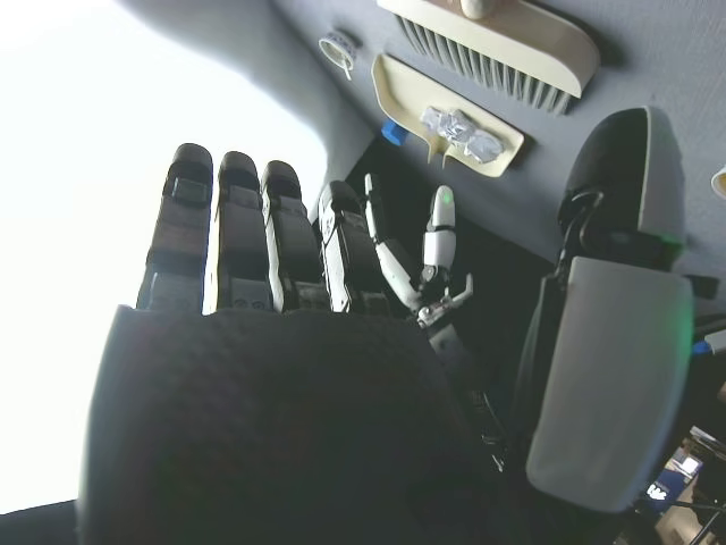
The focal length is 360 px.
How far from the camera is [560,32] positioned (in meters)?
0.22

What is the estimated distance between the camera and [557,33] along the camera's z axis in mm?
217

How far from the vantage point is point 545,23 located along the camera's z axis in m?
0.22
